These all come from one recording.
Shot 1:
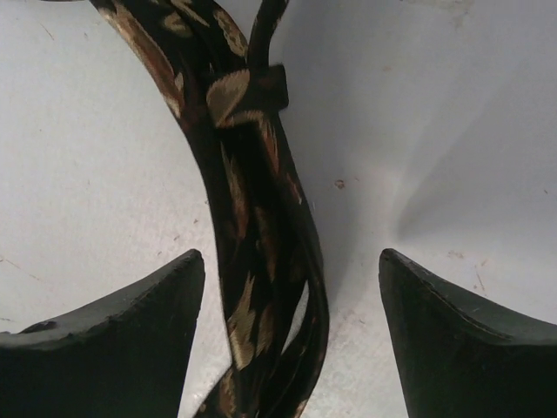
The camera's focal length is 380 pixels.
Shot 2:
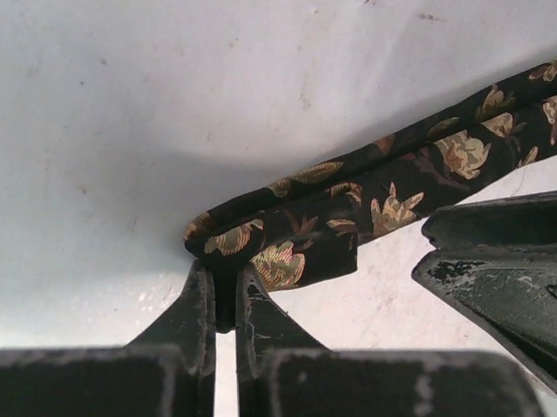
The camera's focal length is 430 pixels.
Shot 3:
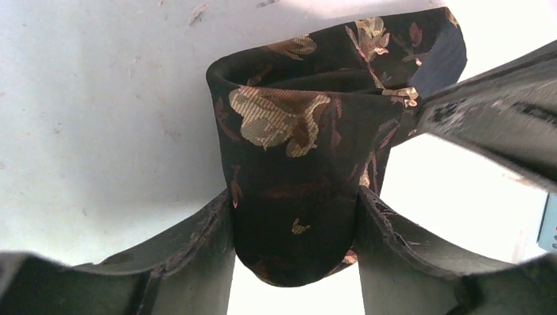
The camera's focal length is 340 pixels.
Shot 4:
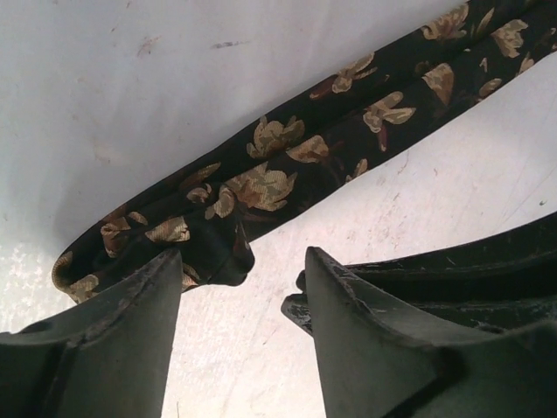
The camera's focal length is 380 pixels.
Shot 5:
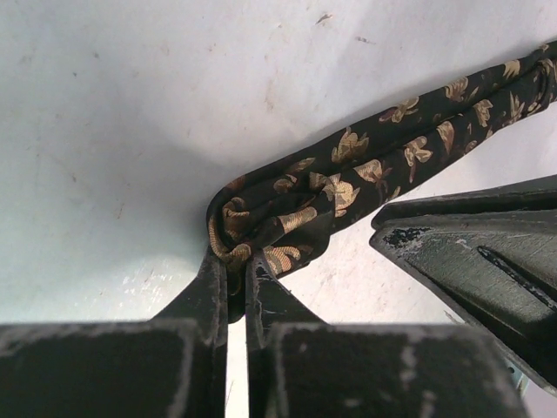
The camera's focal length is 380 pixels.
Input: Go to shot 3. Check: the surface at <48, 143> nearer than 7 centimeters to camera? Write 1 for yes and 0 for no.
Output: 0
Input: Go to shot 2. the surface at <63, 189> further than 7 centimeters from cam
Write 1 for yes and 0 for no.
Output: 1
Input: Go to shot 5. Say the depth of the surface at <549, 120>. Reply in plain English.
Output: Roughly 51.0 centimeters.
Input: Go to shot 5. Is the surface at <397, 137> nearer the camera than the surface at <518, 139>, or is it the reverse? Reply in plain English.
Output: Going with the surface at <397, 137>.
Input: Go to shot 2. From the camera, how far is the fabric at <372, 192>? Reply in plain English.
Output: It's roughly 17.9 centimeters from the lens.
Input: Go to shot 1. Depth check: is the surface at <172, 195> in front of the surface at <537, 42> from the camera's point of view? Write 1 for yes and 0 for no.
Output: 0
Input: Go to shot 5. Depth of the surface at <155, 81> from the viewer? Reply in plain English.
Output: The surface at <155, 81> sits about 11.7 centimeters away.
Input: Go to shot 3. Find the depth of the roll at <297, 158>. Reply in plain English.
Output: Estimated at 10.3 centimeters.
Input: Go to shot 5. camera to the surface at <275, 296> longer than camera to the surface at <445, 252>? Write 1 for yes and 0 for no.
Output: 0
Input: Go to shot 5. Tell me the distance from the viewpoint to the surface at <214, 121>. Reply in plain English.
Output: The depth is 13.8 centimeters.
